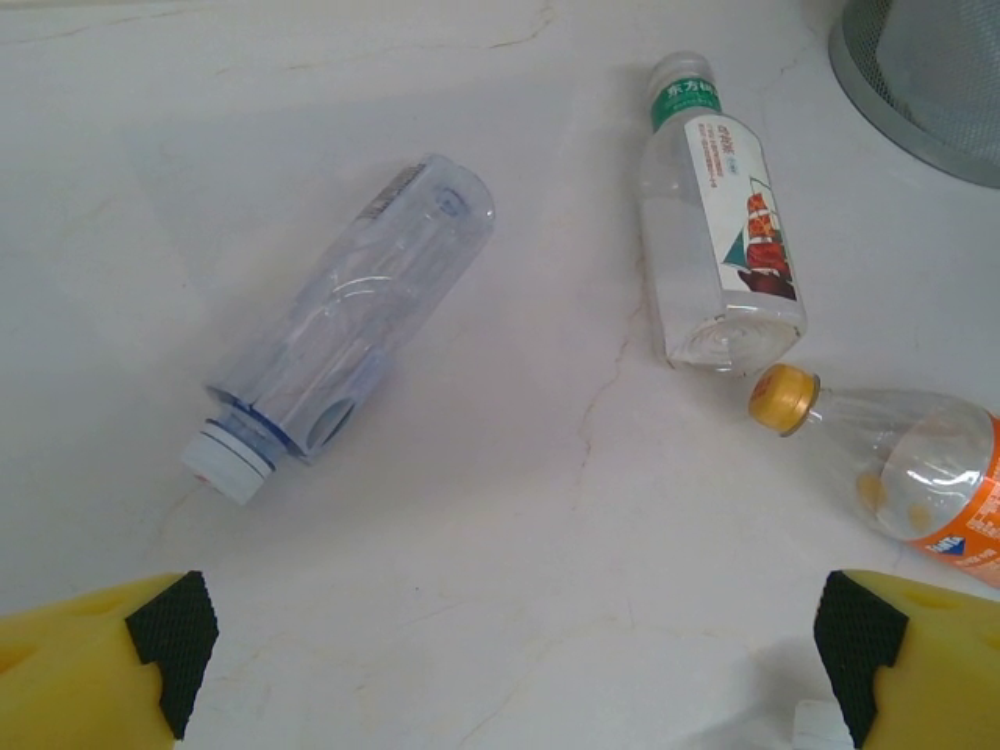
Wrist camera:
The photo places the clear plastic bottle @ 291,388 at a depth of 23.9 centimetres.
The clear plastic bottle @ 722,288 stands 6.7 centimetres high.
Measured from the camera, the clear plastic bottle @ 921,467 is 26.2 centimetres away.
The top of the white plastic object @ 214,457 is 4.2 centimetres above the tabletop.
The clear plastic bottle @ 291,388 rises 5.3 centimetres from the tabletop.
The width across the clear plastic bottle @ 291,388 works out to 4.9 centimetres.
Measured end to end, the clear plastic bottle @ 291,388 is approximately 18.3 centimetres.
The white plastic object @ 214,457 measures 1.8 centimetres across.
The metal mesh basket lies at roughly 39.6 centimetres from the camera.
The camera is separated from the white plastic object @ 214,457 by 22.7 centimetres.
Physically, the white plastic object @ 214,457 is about 3.0 centimetres in length.
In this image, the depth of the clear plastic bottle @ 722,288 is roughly 26.7 centimetres.
